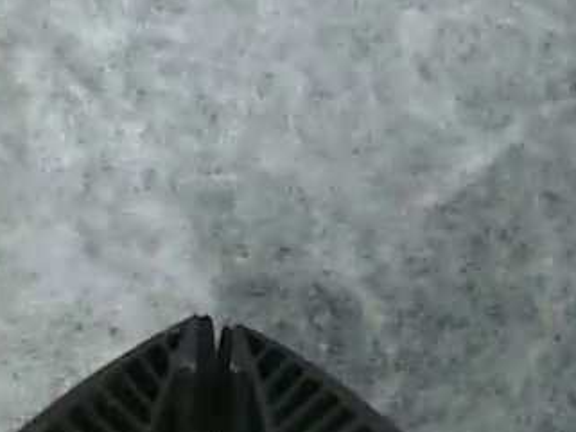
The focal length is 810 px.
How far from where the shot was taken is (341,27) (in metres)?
0.16

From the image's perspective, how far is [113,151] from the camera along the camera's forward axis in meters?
0.15

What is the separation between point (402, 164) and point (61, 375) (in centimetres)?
7.4

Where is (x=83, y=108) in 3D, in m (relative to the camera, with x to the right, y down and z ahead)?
(-0.039, -0.020, 0.153)

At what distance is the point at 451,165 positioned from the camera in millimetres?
153

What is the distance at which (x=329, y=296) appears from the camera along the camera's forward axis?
0.492 ft

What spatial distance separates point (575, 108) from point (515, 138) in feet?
0.04

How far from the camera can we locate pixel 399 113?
15.4cm

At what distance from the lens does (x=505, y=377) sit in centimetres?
14.9

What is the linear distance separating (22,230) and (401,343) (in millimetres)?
73

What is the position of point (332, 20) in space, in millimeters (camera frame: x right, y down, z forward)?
(9, -38, 156)

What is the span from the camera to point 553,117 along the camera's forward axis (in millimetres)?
155

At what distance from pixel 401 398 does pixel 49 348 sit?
0.07m

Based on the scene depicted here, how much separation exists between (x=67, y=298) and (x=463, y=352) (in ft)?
0.24

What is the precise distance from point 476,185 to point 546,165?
0.01 m

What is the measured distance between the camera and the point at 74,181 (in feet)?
0.50

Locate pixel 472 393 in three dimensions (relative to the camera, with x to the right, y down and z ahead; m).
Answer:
(0.034, 0.032, 0.148)

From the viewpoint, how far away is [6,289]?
0.489ft
